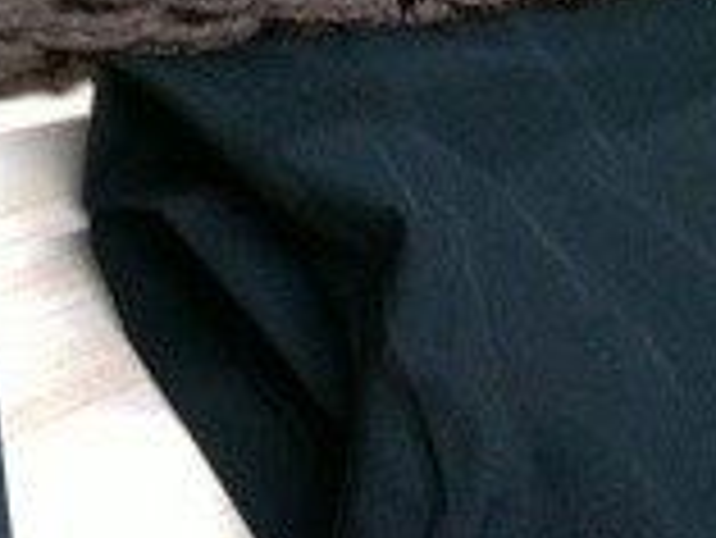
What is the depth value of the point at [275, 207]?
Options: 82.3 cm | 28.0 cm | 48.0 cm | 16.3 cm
16.3 cm
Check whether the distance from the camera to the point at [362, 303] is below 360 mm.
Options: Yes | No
Yes
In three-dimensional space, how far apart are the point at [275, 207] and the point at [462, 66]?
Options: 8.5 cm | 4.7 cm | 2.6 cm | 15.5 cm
8.5 cm
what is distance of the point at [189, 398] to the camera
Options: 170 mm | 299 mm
170 mm
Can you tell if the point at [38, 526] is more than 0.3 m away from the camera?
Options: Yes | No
No
